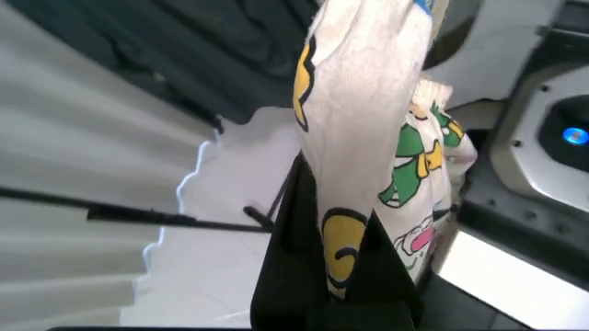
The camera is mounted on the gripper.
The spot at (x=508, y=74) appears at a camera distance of 91.7 centimetres.
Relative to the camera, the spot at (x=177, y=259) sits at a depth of 146.5 centimetres.
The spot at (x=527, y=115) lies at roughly 29.4 centimetres from the camera.
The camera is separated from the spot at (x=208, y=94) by 81.9 centimetres.
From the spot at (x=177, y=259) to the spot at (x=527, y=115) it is 151.1 centimetres.
